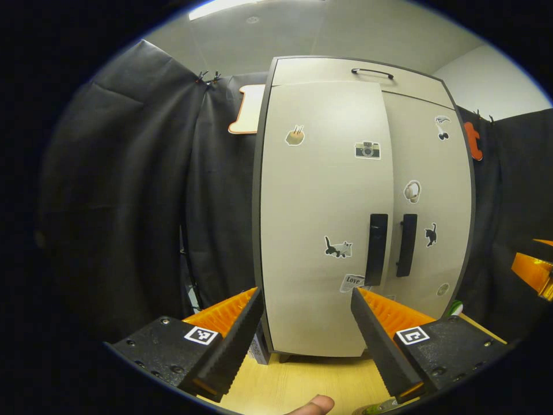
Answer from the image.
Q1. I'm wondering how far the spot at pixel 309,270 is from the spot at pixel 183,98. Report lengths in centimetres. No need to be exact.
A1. About 84 centimetres, straight-line.

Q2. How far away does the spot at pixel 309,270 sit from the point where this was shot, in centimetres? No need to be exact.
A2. Somewhere near 31 centimetres.

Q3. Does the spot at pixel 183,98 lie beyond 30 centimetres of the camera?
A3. Yes

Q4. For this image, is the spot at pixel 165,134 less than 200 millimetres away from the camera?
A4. No

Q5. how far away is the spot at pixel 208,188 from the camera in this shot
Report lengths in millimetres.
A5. 713 millimetres.

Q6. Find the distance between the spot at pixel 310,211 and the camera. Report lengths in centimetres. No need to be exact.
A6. Looks like 30 centimetres.

